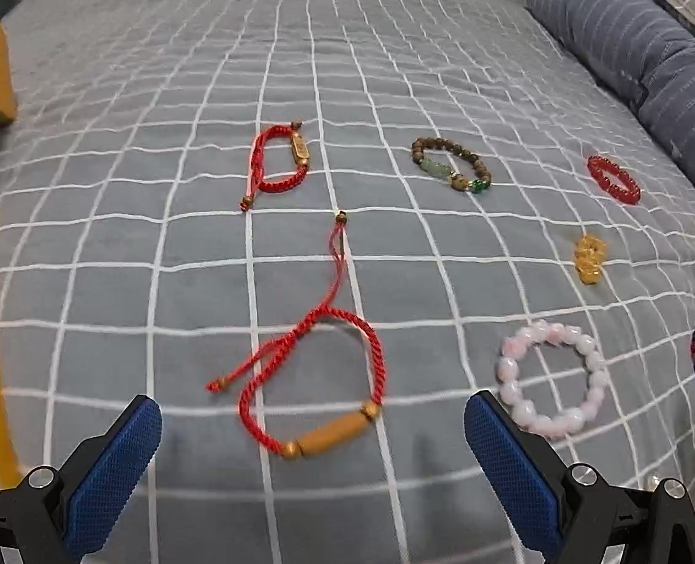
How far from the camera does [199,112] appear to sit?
274mm

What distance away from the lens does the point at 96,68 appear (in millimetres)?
342

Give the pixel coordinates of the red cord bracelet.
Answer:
(314,384)

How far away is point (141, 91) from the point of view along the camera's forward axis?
0.296m

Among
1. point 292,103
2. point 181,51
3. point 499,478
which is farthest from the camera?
point 181,51

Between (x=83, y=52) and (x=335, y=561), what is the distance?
659 millimetres

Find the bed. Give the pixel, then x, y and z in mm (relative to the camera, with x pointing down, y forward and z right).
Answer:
(204,274), at (-4, 179, -71)

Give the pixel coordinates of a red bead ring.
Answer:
(614, 178)

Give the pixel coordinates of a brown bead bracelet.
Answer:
(449, 164)

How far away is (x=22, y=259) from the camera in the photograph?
0.161 m

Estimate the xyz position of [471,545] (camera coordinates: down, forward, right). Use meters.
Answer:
(0.108, 0.122, 0.055)

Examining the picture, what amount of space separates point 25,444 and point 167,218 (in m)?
0.146

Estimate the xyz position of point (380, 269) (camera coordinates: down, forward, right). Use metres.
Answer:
(-0.007, 0.194, 0.017)

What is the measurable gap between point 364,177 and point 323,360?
5.08 inches

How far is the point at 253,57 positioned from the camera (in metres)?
0.370

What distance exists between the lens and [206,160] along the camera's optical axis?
235 mm

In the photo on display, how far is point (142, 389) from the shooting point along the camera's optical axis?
142 mm

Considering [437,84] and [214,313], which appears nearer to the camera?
[214,313]

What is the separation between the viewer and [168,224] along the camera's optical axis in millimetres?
195

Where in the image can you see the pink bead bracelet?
(553, 378)

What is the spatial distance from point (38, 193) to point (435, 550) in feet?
1.033

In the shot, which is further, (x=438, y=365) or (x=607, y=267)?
(x=607, y=267)
